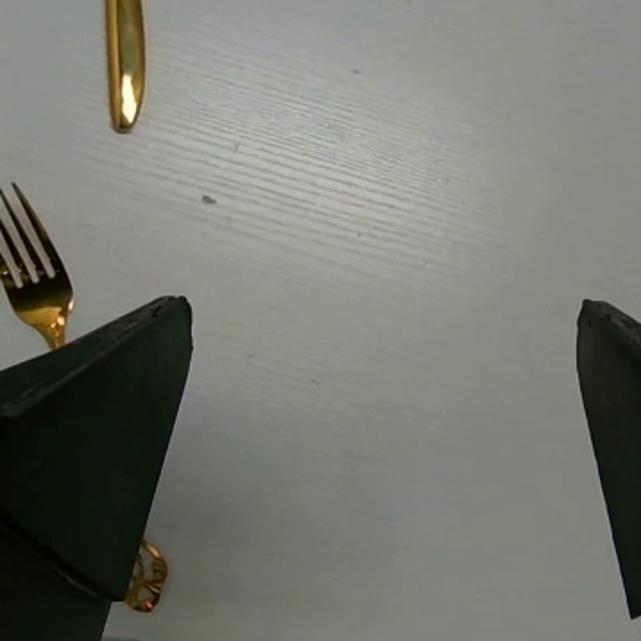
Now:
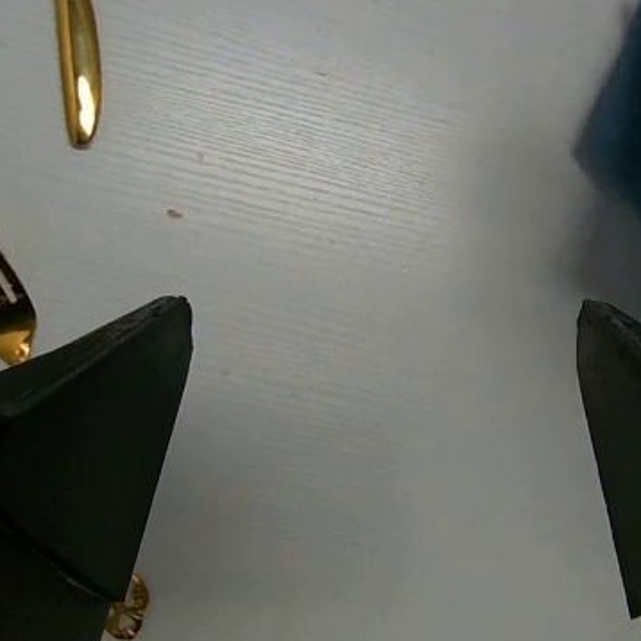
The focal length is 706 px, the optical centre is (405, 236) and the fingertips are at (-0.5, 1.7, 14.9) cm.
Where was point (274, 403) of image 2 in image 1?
[295, 390]
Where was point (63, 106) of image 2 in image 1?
[108, 92]
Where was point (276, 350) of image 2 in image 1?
[300, 336]
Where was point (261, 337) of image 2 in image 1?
[285, 323]
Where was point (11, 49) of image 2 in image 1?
[62, 35]
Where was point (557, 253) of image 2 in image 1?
[580, 257]
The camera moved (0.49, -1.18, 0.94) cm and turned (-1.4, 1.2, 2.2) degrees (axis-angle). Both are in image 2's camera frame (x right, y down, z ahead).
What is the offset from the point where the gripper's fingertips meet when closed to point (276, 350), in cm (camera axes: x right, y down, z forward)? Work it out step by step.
Same point in image 1: (300, 336)
Lens distortion: small
With the camera's turn undone = (300, 336) rotated by (1.4, -1.2, -2.2) degrees = (289, 323)
Disparity in y = 323 - 350 = -27 px
Pixels from centre = 323 - 236 = 87 px
Depth = (focal length * move down - pixels from centre * move ahead) / disparity = (706 * (-1.18) - 87 * 0.94) / (-27) = (-833.08 - 81.78) / (-27) = -914.86 / (-27) = 33.9 cm
Right of the camera = (x - centre x) * depth / focal length = (276 - 405) * 33.9 / 706 = -6.2 cm
Down from the camera = (y - centre y) * depth / focal length = (350 - 236) * 33.9 / 706 = 5.5 cm
From the fingertips = (right, down, depth) - fingertips = (-6.2, 5.5, 33.9) - (-0.5, 1.7, 14.9) = (-5.7, 3.8, 19.0) cm
Between the fingers? no
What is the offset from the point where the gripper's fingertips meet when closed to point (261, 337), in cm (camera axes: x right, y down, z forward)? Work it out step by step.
Same point in image 1: (285, 323)
Lens distortion: small
With the camera's turn undone = (285, 323) rotated by (1.4, -1.2, -2.2) degrees = (273, 311)
Disparity in y = 311 - 337 = -26 px
Pixels from centre = 311 - 236 = 75 px
Depth = (focal length * move down - pixels from centre * move ahead) / disparity = (706 * (-1.18) - 75 * 0.94) / (-26) = (-833.08 - 70.5) / (-26) = -903.58 / (-26) = 34.8 cm
Right of the camera = (x - centre x) * depth / focal length = (261 - 405) * 34.8 / 706 = -7.1 cm
Down from the camera = (y - centre y) * depth / focal length = (337 - 236) * 34.8 / 706 = 5.0 cm
From the fingertips = (right, down, depth) - fingertips = (-7.1, 5.0, 34.8) - (-0.5, 1.7, 14.9) = (-6.6, 3.3, 19.9) cm
Between the fingers? no
